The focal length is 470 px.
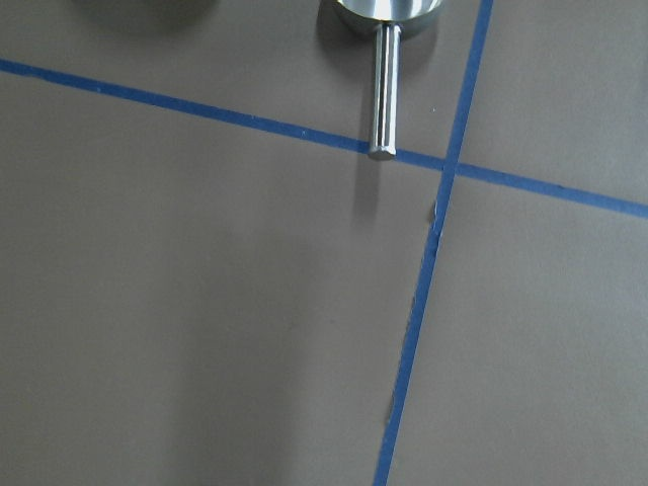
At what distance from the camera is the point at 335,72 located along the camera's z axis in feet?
1.234

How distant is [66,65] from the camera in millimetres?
379

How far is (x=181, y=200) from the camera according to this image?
37.1 centimetres

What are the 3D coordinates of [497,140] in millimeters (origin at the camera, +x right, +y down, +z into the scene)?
(137, -80, 371)

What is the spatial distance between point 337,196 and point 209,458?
22.4 cm

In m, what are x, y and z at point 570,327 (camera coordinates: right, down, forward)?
(0.189, 0.066, 0.361)

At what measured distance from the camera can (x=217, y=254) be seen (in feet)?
1.207

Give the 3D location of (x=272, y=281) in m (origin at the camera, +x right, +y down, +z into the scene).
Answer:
(-0.041, 0.032, 0.366)

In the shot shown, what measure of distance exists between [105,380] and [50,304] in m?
0.074

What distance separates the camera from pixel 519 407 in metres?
0.358

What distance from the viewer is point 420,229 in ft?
1.205

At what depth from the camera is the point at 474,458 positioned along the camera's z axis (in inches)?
14.01

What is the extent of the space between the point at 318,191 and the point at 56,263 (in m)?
0.215

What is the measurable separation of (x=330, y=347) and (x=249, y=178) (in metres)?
0.147

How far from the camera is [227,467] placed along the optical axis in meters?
0.358

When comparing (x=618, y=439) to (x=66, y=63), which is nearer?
(x=618, y=439)

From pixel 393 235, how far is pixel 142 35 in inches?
10.20

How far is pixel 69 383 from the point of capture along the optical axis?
0.363 metres

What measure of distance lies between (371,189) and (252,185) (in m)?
0.094
